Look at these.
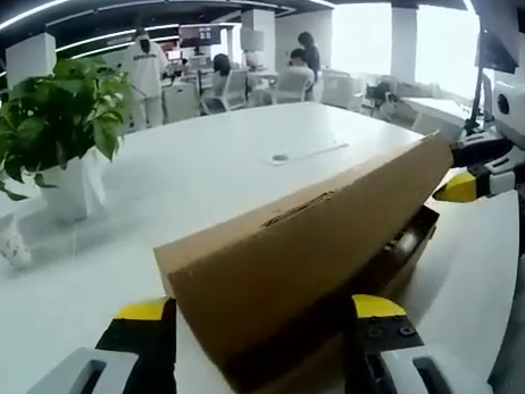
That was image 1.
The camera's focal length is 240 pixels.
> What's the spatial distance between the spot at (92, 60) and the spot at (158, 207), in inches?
11.5
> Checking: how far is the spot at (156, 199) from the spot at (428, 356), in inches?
18.9
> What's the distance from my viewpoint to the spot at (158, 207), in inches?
16.6
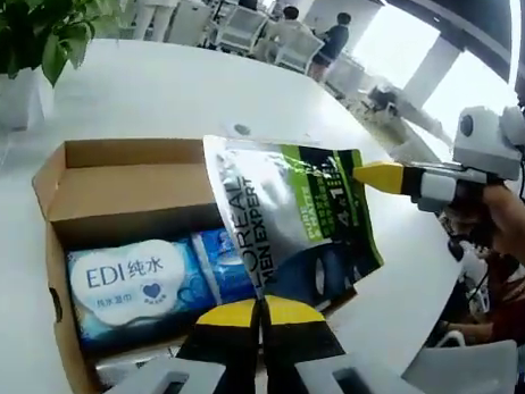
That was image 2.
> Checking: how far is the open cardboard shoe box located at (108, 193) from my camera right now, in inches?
8.7
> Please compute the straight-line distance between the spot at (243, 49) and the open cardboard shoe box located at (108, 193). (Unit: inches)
122.3
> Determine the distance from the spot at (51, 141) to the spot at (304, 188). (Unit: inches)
16.3
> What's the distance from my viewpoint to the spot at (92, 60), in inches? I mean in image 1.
10.3
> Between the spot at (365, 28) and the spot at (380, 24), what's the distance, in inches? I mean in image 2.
15.9
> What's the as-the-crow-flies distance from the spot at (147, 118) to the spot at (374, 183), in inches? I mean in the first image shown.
115.9
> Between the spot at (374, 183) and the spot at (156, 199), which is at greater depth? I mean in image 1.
spot at (156, 199)
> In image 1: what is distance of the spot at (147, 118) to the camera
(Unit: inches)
99.6
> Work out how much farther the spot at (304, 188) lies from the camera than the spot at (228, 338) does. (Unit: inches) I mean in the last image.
4.1
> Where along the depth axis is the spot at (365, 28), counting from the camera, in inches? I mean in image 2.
169.4
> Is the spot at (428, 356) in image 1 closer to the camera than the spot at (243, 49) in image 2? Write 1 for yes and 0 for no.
1
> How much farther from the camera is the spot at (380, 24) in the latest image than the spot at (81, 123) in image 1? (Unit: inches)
145.8
